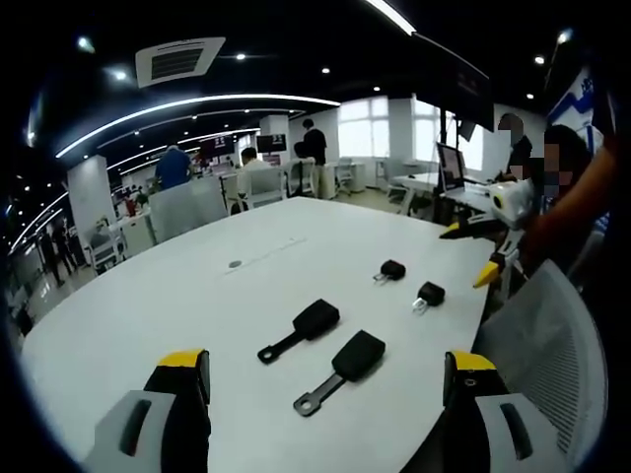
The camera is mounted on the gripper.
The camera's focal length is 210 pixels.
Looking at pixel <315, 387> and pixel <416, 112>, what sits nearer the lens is pixel <315, 387>.
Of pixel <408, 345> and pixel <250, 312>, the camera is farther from pixel <250, 312>.
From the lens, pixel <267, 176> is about 2.378 m away.
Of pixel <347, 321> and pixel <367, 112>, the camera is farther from pixel <367, 112>.
